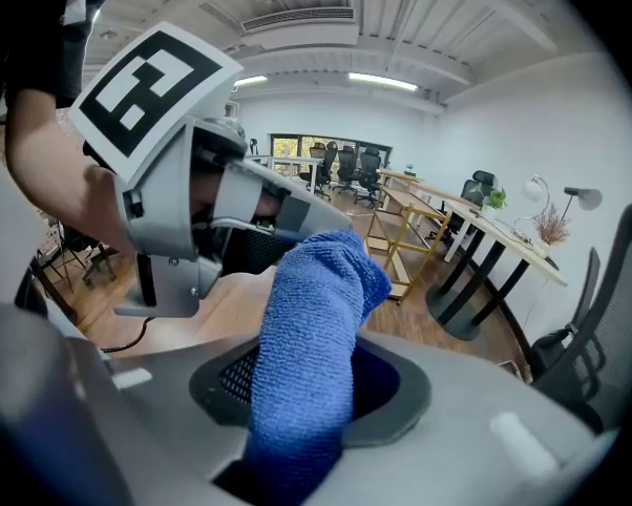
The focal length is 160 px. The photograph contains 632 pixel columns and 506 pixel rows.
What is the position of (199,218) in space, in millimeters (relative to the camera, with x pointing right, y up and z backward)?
(-67, 20, -78)

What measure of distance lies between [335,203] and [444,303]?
241.0cm

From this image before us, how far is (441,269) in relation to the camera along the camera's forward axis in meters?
1.512

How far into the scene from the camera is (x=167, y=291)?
7.3cm

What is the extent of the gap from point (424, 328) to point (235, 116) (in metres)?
6.054

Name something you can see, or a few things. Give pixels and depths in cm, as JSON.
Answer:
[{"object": "cloth", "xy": [313, 341], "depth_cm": 5.7}]

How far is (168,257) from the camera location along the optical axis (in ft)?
0.220

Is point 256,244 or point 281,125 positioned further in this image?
point 281,125

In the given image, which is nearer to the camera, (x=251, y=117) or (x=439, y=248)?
(x=439, y=248)

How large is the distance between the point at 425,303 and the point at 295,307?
140.4 centimetres

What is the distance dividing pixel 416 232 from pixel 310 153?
3.571m

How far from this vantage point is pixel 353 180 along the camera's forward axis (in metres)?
3.608

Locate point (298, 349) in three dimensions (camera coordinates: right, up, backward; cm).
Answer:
(-0.6, -3.7, -5.5)

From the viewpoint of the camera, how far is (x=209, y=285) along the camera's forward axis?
8.9 centimetres

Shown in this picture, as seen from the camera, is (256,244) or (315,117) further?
(315,117)

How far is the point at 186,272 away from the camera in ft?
0.250

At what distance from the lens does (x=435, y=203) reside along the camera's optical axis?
2164 mm

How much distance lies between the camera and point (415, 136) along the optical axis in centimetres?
301.9
